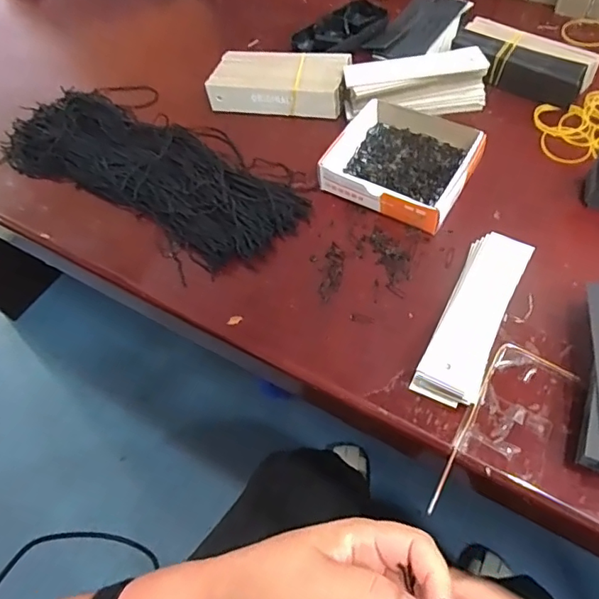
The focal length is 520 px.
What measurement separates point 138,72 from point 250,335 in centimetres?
63.3

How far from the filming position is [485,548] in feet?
2.98

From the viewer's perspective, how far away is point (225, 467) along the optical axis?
107.3 cm

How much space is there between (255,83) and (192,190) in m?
0.13

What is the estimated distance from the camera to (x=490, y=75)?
18.79 inches

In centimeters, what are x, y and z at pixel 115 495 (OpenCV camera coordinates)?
(-35.8, 38.1, 107.5)

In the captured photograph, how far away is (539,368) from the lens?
34.3 centimetres

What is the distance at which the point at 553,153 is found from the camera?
435 mm

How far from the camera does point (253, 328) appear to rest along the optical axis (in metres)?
0.39

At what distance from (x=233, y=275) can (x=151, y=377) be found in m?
0.83

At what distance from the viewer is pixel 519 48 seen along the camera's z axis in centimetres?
46.0

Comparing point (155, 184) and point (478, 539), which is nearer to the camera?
point (155, 184)

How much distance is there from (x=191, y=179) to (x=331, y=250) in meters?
0.14

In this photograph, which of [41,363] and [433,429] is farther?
[41,363]

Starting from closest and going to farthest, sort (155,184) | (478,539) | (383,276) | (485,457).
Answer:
(485,457) < (383,276) < (155,184) < (478,539)

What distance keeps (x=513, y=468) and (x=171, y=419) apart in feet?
3.02

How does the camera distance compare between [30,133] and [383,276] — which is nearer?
[383,276]

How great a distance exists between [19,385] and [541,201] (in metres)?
1.16

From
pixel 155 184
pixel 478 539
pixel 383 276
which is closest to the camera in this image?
pixel 383 276

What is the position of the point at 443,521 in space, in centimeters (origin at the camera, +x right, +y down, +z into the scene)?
(26.0, 39.5, 94.7)

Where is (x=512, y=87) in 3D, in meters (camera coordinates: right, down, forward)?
(0.205, -0.205, 0.474)

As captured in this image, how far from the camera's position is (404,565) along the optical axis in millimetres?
271

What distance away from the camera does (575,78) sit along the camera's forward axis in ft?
1.44
